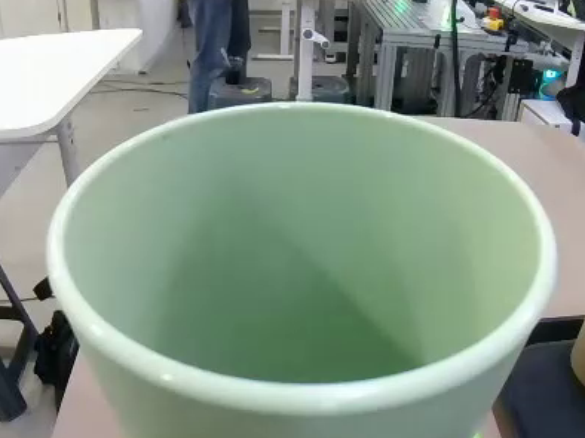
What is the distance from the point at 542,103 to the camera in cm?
199.4

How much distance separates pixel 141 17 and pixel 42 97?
2953 mm

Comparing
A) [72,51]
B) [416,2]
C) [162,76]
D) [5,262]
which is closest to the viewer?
[72,51]

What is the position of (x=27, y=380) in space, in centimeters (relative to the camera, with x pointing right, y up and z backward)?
(-74.4, -45.5, -133.8)

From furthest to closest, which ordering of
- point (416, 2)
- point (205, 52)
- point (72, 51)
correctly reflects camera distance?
point (416, 2), point (205, 52), point (72, 51)

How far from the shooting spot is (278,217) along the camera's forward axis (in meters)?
0.120

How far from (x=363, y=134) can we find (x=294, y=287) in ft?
0.137

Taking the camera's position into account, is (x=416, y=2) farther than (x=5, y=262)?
Yes

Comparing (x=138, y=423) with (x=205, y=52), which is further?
(x=205, y=52)

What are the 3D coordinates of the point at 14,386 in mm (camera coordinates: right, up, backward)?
(-722, -437, -1221)

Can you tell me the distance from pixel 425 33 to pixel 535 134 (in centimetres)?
132.0

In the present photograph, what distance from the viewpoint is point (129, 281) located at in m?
0.100

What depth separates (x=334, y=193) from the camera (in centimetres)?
11.7

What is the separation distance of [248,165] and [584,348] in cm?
32.5

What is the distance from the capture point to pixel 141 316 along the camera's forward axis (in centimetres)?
10.5

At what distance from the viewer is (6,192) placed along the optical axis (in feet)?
7.267

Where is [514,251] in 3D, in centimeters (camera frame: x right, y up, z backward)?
(3.7, -0.5, -8.4)

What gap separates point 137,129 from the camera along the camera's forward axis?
9.245ft

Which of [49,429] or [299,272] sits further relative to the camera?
[49,429]

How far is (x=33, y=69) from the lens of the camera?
3.072 feet

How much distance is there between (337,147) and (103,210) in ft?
0.165

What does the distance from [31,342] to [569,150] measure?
1.391 m

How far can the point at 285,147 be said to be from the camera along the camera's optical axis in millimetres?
113
